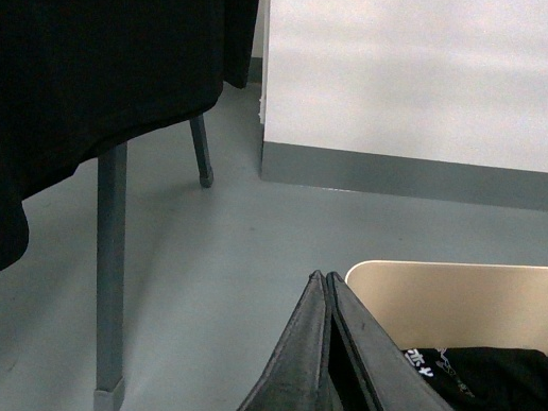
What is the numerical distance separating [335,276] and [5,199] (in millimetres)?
247

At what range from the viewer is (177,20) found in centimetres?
41.0

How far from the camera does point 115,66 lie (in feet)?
1.236

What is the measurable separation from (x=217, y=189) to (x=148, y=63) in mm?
790

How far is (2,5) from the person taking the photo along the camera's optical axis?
264 mm

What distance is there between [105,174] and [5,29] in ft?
0.855

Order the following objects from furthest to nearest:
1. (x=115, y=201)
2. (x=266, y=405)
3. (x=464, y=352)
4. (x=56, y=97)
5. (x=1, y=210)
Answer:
(x=464, y=352), (x=115, y=201), (x=56, y=97), (x=1, y=210), (x=266, y=405)

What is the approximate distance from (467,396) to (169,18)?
0.636m

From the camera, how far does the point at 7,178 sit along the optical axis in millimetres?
266

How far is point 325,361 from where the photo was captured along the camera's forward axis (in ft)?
0.233

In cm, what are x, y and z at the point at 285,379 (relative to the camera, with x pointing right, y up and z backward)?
(0.2, -2.7, -6.5)

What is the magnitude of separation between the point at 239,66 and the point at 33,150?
279 millimetres

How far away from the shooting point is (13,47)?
0.278m

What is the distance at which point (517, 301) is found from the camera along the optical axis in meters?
0.635

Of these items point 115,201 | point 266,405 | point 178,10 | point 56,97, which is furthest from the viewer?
point 115,201

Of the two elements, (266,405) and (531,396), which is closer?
(266,405)

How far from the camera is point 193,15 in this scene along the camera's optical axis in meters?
0.420

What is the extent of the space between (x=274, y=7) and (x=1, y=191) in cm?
87.4

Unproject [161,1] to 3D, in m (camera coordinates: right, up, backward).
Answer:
(-0.103, 0.187, -0.388)

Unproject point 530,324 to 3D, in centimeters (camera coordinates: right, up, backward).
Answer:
(40.3, -18.7, -65.6)

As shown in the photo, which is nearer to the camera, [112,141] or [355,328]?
[355,328]

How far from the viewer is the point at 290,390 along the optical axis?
2.49 inches

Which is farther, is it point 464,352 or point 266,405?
point 464,352
